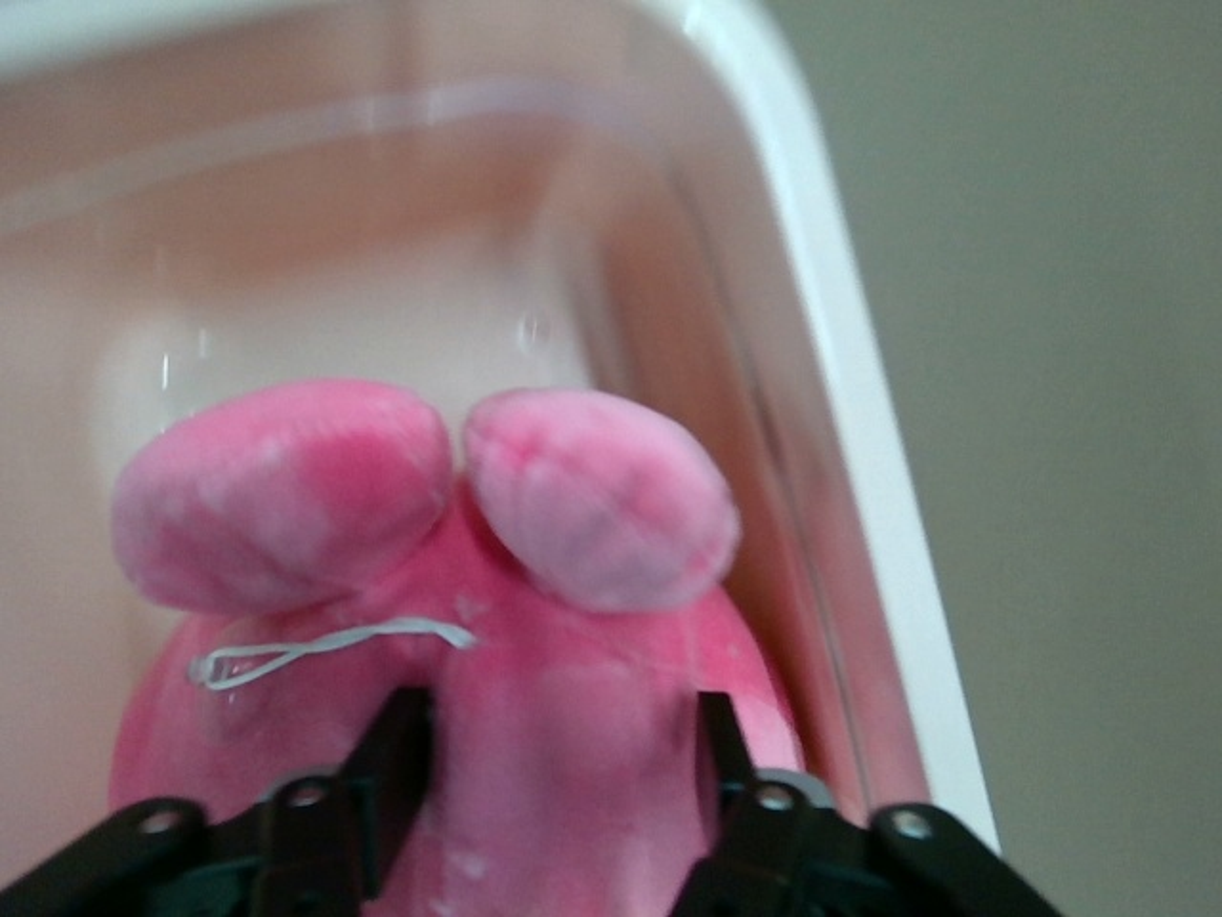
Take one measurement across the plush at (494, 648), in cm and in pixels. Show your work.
Physical span ≈ 13.8 cm
Edge pixels: (167, 646), (759, 651)
Span in pixels = sqrt((759 - 167)^2 + (651 - 646)^2) = 592 px
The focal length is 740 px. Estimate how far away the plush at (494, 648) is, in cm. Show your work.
Depth = focal length * physical span / span in pixels = 740 * 13.8 / 592 = 17.2 cm
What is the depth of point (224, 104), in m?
0.181
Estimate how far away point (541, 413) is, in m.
0.157
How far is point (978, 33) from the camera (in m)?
0.275
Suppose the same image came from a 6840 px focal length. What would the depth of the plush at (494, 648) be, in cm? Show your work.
Depth = focal length * physical span / span in pixels = 6840 * 13.8 / 592 = 159.4 cm
